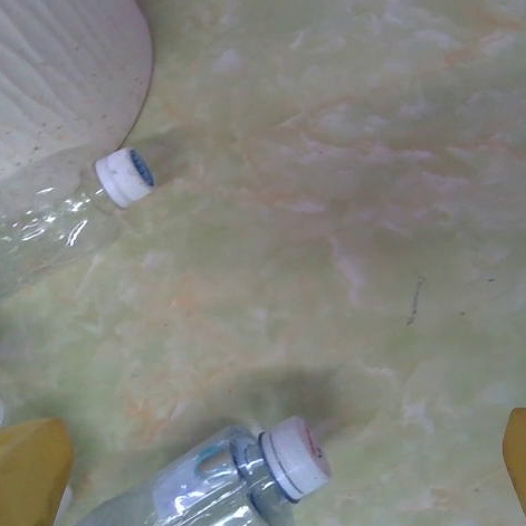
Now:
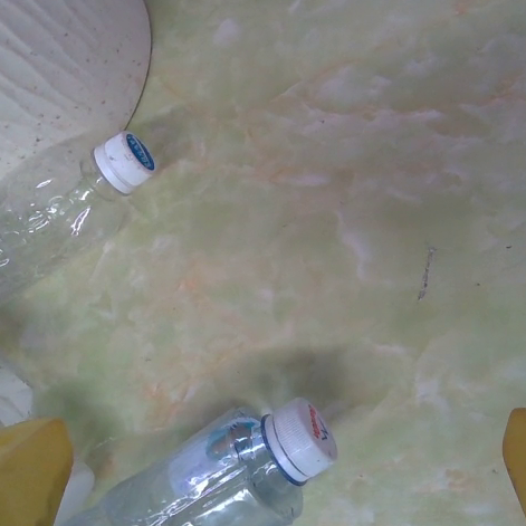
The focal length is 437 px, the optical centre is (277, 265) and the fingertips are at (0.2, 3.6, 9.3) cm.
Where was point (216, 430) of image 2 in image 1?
[211, 447]
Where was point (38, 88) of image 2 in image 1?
[44, 98]
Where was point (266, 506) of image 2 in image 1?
[264, 523]
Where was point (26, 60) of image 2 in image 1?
[35, 70]
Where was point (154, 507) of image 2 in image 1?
[147, 525]
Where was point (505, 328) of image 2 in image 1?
[487, 355]
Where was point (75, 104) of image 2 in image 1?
[77, 116]
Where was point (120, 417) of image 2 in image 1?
[101, 433]
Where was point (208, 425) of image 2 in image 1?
[202, 442]
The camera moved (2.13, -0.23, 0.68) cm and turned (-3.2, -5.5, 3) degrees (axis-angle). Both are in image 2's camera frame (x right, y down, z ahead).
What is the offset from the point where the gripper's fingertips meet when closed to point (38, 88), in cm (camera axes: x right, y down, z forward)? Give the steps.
In image 1: (44, 98)
Lens distortion: small
With the camera's turn undone = (44, 98) rotated by (3.2, 5.5, -3) degrees = (82, 89)
Disparity in x = 82 - 38 = 44 px
Pixels from centre = 82 - 277 = -195 px
Depth = (focal length × move right - pixels from centre × move ahead) / disparity = (437 × 2.13 - (-195) × 0.68) / 44 = (930.81 - (-132.6)) / 44 = 1063.41 / 44 = 24.2 cm
Right of the camera ≈ -13.5 cm
Down from the camera ≈ -9.9 cm
From the fingertips = (right, down, depth) - fingertips = (-13.5, -9.9, 24.2) - (0.2, 3.6, 9.3) = (-13.7, -13.5, 14.9) cm
Would the fingertips close on that exact spot? no
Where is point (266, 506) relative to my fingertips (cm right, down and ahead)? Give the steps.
In image 1: (264, 523)
Lens distortion: small
With the camera's turn undone = (264, 523) rotated by (3.2, 5.5, -3) degrees = (318, 491)
Disparity in x = 318 - 266 = 52 px
Pixels from centre = 318 - 277 = 41 px
Depth = (focal length × move right - pixels from centre × move ahead) / disparity = (437 × 2.13 - 41 × 0.68) / 52 = (930.81 - 27.88) / 52 = 902.93 / 52 = 17.4 cm
Right of the camera = (x - centre x) × depth / focal length = (266 - 277) × 17.4 / 437 = -0.4 cm
Down from the camera = (y - centre y) × depth / focal length = (506 - 265) × 17.4 / 437 = 9.6 cm
From the fingertips = (right, down, depth) - fingertips = (-0.4, 9.6, 17.4) - (0.2, 3.6, 9.3) = (-0.6, 6.0, 8.1) cm
Would the fingertips close on that exact spot? no
